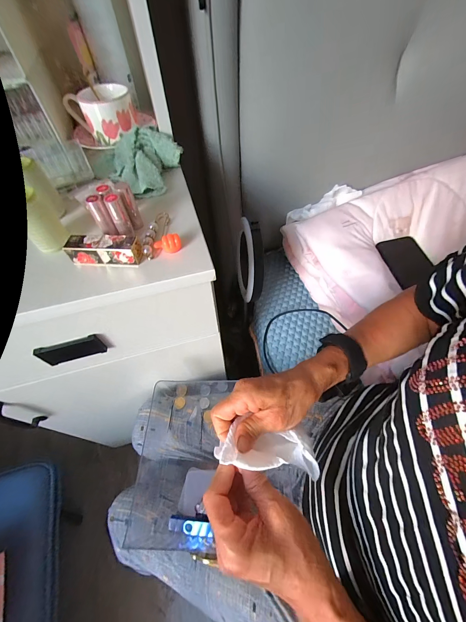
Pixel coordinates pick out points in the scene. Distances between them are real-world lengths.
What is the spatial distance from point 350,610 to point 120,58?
0.732m

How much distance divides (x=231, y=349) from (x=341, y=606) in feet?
2.230

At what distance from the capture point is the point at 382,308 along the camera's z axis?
1.125 ft

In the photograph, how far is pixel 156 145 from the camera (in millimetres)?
382

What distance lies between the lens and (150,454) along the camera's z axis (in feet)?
1.519

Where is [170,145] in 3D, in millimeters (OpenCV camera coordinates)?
(-92, -245, 382)

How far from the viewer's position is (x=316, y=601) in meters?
0.189

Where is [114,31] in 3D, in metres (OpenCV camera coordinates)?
(-0.184, -0.434, 0.401)

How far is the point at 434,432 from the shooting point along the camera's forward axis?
0.544 feet

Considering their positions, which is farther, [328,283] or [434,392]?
[328,283]

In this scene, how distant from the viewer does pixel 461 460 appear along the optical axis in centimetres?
15.0

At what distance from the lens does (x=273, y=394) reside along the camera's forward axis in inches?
9.99

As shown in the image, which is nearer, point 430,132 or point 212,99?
point 212,99

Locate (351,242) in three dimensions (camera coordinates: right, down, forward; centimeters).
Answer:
(23.2, -13.3, 50.2)

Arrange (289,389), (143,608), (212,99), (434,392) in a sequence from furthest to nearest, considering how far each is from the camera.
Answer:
(143,608), (212,99), (289,389), (434,392)

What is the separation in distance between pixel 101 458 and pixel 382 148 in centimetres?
124.6

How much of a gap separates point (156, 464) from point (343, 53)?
69.8 cm

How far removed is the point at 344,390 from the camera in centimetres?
33.2

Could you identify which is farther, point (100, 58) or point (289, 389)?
point (100, 58)

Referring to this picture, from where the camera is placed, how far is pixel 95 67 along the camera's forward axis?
425 mm

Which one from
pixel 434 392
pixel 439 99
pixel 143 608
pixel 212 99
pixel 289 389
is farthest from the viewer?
pixel 143 608

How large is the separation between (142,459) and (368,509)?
385mm

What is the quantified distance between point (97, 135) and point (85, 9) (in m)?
0.160
